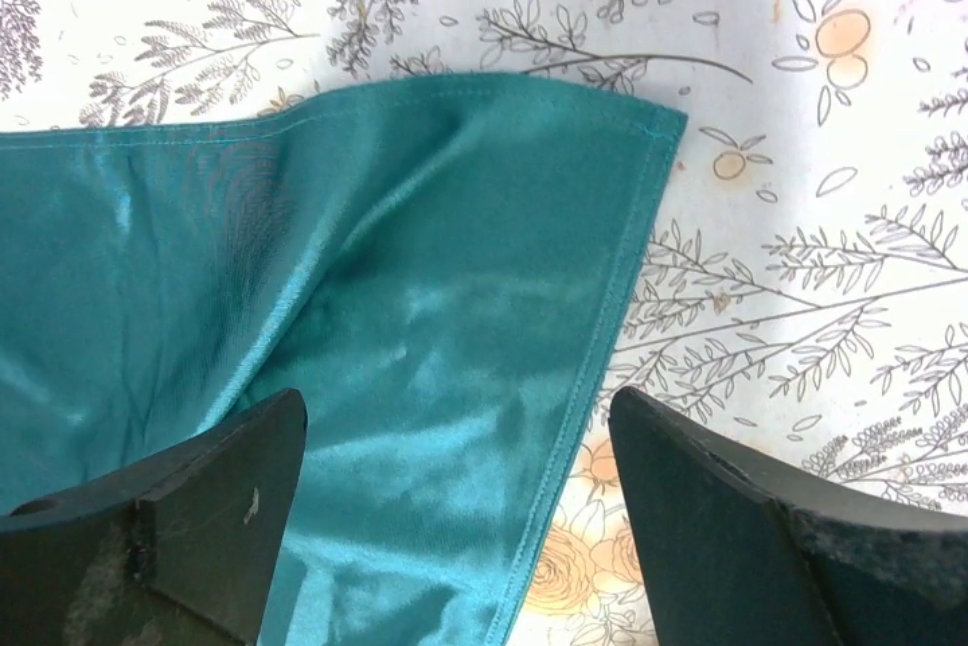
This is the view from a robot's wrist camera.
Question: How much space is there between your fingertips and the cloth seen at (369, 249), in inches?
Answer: 3.3

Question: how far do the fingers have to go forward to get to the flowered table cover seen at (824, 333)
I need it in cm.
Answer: 3.2

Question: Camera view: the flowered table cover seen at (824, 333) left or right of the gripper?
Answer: right

